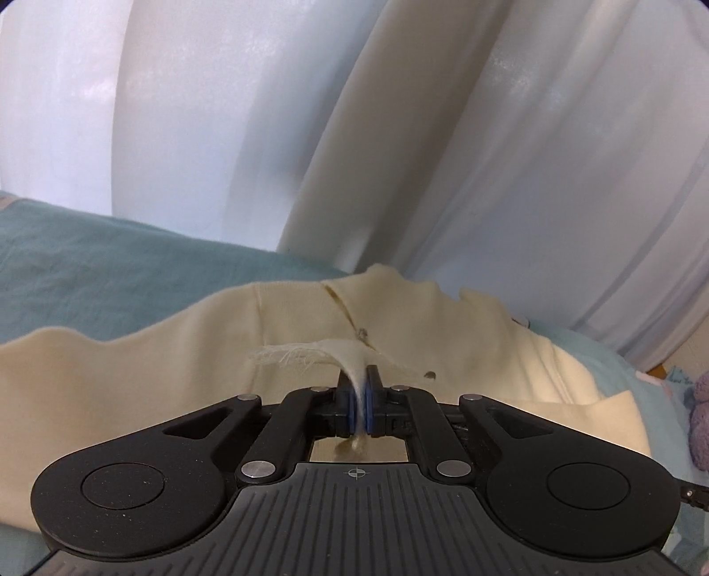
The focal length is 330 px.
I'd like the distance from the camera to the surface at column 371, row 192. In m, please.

That's 0.297 m.

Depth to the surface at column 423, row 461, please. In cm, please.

I'd say 6.3 cm.

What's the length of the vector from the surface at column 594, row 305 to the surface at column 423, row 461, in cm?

Somewhere around 50.3 cm.

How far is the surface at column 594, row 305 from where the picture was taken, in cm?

Depth: 41.4 cm.

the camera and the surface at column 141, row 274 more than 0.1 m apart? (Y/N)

Y

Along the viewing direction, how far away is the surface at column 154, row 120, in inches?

It's roughly 8.9 in from the lens.

